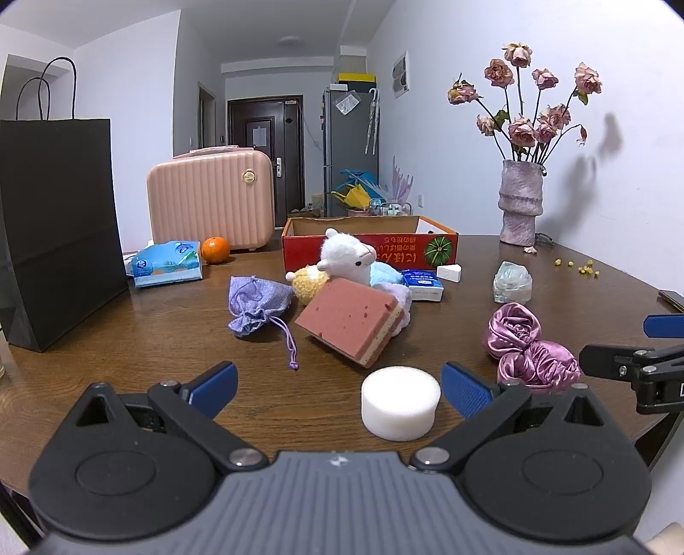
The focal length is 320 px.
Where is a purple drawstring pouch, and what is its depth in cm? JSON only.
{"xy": [274, 295], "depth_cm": 39.0}
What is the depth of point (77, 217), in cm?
36.2
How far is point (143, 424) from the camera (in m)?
0.080
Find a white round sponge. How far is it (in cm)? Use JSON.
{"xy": [400, 398], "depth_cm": 21.5}
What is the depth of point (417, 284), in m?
0.446
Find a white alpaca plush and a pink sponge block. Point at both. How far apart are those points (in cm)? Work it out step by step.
White alpaca plush: at (345, 257), depth ≈ 34.6 cm
Pink sponge block: at (352, 316), depth ≈ 30.9 cm
Difference in the image plane ≈ 6.1 cm
Depth difference = 34.6 - 30.9 = 3.7 cm
Straight-line distance = √(difference in the image plane² + depth difference²) = √(6.1² + 3.7²) = 7.1 cm
